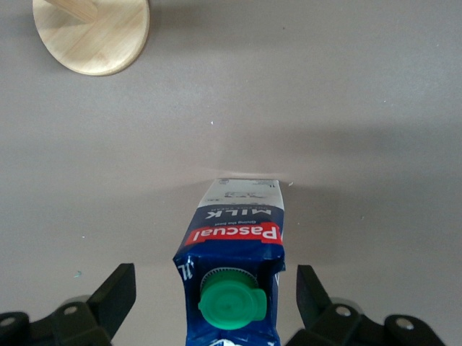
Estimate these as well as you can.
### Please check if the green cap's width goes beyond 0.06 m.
No

